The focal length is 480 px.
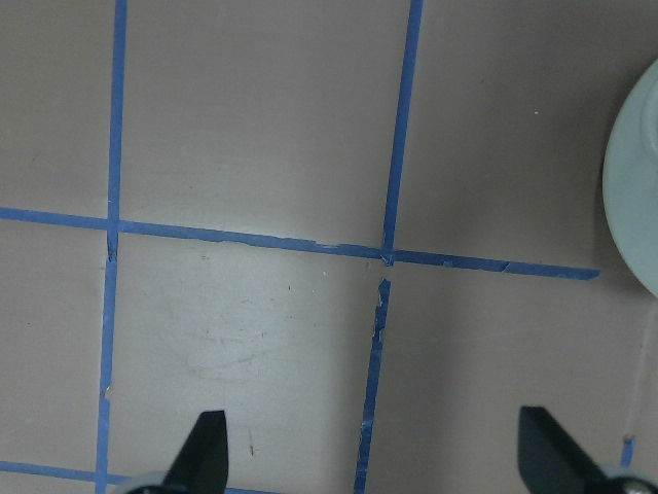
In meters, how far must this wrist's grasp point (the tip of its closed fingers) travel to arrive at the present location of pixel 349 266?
0.256

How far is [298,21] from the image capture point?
1.266 ft

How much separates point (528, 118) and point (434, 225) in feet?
0.381

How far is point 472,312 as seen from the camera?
416 mm

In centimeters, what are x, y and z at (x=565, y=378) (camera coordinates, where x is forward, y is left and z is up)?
(42.3, -20.8, -11.5)

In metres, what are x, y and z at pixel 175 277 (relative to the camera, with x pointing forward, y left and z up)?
(0.416, 0.137, -0.025)

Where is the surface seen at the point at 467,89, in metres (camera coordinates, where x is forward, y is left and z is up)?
(0.391, -0.111, 0.131)

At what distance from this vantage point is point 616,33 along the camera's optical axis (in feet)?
1.256

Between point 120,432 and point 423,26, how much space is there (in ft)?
1.452

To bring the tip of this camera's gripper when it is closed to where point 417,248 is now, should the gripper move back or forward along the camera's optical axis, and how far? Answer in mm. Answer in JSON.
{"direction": "forward", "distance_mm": 249}

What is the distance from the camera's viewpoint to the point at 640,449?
43.1 cm

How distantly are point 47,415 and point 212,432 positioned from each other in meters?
0.394

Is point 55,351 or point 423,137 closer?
point 423,137

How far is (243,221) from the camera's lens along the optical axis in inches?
16.10

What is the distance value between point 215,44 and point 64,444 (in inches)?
15.08

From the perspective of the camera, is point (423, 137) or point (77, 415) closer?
point (423, 137)

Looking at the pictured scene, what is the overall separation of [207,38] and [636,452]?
1.713 ft

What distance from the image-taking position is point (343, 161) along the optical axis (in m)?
0.401

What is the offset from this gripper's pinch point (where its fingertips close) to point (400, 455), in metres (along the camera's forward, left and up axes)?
(0.275, -0.050, -0.131)

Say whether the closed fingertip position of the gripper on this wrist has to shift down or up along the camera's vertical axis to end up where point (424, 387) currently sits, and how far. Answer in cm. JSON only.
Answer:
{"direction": "down", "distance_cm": 6.6}

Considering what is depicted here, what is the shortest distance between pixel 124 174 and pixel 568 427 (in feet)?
1.475

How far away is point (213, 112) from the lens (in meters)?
0.397

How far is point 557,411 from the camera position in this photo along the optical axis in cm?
42.7

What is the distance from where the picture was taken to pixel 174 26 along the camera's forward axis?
0.388 metres

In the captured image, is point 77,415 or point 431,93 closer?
point 431,93
